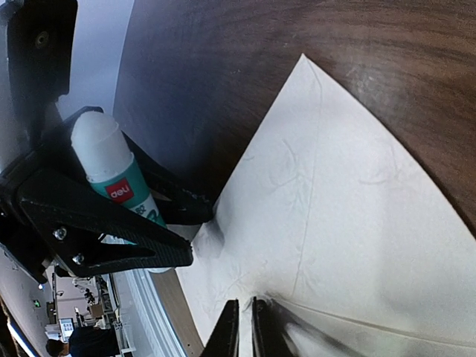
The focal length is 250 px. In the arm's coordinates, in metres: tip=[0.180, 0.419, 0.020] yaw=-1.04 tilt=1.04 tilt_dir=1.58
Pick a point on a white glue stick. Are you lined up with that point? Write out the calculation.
White glue stick: at (108, 161)
Where the gripper would land, going straight down: (258, 307)
Gap right in the picture: about -0.022 m
Gap up in the picture: about 0.061 m
Picture right, in the arm's axes = (cos(yaw), sin(yaw)) = (cos(-1.04), sin(-1.04)) = (0.506, -0.862)
Picture up, in the arm's axes = (-sin(yaw), cos(yaw)) = (0.862, 0.506)
Move = gap right * picture right + gap up * picture up = -0.022 * (0.506, -0.862) + 0.061 * (0.862, 0.506) = (0.041, 0.050) m
Target = tip + move = (0.180, 0.419) + (0.041, 0.050) = (0.221, 0.469) m
Length of the move = sqrt(0.041^2 + 0.050^2) = 0.065 m
Lined up (within 0.02 m)? 0.065 >= 0.02, so no
